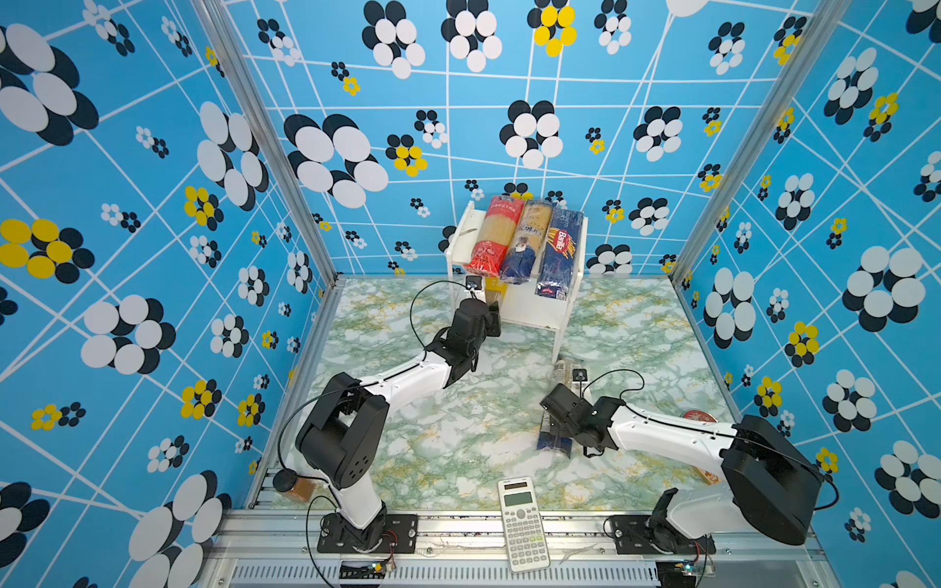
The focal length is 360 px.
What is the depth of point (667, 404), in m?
0.934
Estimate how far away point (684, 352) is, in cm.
103.7
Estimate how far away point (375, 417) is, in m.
0.464
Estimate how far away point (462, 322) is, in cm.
67.4
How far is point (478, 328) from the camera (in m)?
0.693
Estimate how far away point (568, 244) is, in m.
0.773
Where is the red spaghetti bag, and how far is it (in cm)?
(488, 255), 74.3 cm
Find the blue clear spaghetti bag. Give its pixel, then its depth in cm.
(520, 263), 73.6 cm
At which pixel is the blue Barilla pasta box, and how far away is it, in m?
(557, 269), 0.719 m
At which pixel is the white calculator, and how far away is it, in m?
(524, 531), 0.743 m
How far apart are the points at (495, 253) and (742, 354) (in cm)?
73.1
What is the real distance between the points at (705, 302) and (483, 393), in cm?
74.7
